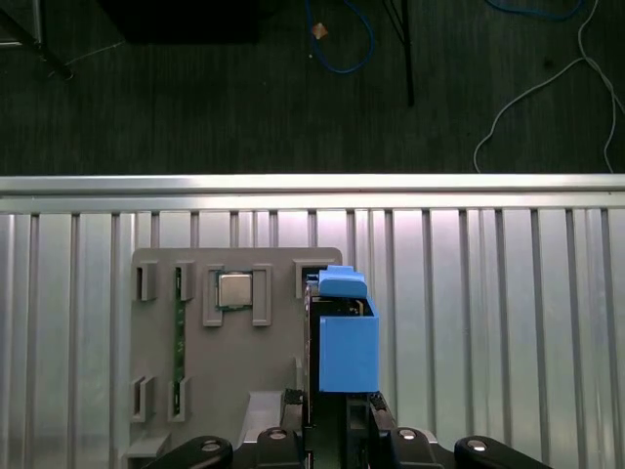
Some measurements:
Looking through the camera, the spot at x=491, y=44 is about 51 in away.
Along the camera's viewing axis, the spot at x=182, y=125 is 48 in out.
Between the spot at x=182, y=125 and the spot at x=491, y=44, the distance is 42 in.
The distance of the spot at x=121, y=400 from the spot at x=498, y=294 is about 16 in.
